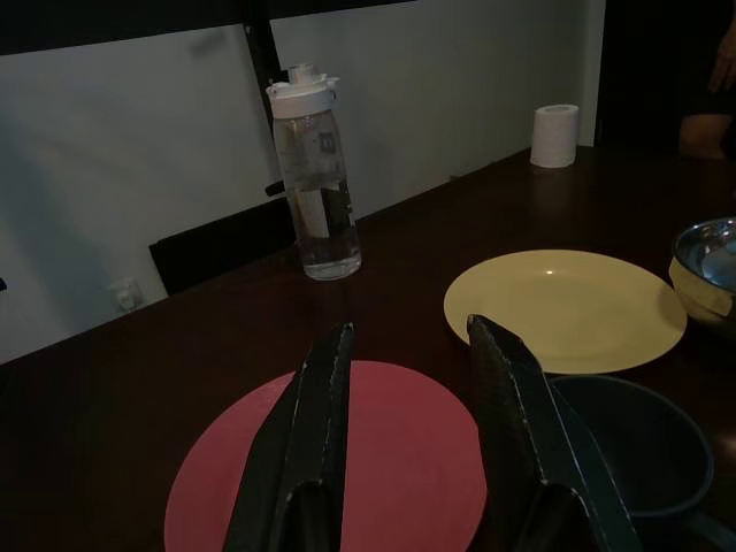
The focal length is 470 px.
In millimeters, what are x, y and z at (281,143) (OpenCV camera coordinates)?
(-99, -139, 491)

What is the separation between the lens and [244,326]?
0.492m

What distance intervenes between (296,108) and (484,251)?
274 mm

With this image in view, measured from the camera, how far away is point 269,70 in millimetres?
1179

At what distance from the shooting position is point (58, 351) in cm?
49.9

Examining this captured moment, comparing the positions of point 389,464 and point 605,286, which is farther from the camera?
point 605,286

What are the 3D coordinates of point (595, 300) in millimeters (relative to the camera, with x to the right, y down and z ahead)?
(209, 24, 444)

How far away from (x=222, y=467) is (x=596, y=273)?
391 millimetres

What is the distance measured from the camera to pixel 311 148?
484 millimetres

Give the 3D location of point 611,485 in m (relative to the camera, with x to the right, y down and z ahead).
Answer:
(0.033, 0.030, 0.066)

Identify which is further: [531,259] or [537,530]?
[531,259]

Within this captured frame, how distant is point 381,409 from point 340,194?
0.256 meters

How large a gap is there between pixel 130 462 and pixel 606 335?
15.43 inches

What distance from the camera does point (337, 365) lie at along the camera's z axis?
0.088 m

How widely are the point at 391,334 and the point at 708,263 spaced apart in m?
0.285

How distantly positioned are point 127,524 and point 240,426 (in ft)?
0.297

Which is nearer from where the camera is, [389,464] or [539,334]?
[389,464]

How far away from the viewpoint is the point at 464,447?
0.303m

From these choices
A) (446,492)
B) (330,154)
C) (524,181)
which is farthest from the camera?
(524,181)

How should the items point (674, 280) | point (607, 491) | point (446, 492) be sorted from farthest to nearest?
point (674, 280) > point (446, 492) > point (607, 491)

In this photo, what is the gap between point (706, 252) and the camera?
16.15 inches

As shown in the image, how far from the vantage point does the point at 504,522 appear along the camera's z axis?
76 millimetres

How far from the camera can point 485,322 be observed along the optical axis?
10.1 centimetres
